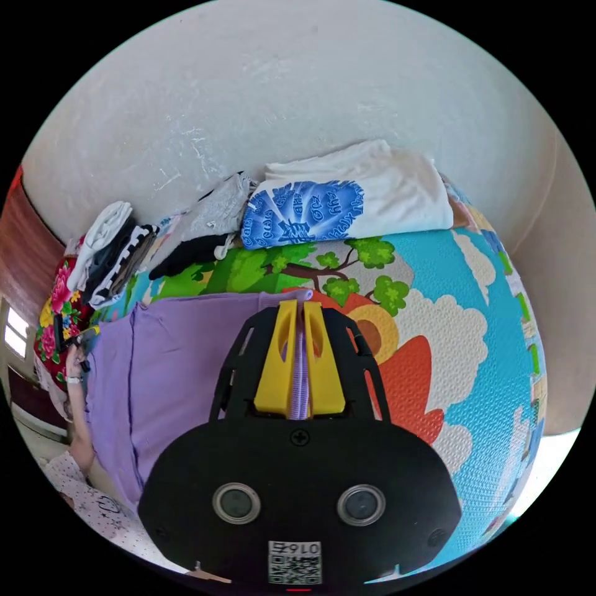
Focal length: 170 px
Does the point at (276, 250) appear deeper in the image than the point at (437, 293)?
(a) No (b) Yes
(b) Yes
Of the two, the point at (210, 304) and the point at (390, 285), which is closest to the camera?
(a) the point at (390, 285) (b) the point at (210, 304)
(a) the point at (390, 285)
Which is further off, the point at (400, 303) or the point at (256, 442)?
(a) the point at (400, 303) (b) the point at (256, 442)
(a) the point at (400, 303)
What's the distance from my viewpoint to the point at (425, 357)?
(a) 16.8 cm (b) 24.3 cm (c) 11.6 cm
(a) 16.8 cm
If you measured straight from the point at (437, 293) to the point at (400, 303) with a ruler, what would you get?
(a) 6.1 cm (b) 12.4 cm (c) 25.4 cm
(a) 6.1 cm
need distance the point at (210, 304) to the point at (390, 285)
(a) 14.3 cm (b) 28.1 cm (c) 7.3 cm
(b) 28.1 cm
